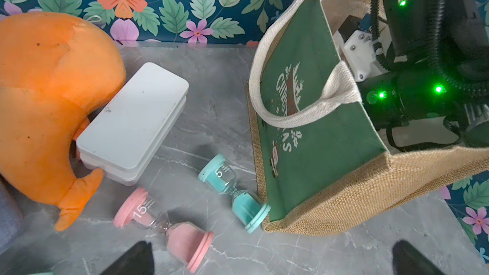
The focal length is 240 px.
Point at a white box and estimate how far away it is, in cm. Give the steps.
Pixel: (135, 117)
Edges: (102, 168), (166, 70)
Apparent size = √((166 - 102)² + (168 - 70)²) = 117 px
Actual size ≈ 13.9 cm
Depth = focal length · actual size / apparent size = 240 · 13.9 / 117 = 28.5 cm
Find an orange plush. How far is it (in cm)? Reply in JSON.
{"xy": [48, 106], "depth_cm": 25.1}
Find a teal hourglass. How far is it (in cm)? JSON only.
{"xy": [234, 193], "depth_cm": 33.4}
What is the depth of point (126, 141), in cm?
27.8
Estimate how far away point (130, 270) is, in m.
0.078
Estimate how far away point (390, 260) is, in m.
0.408
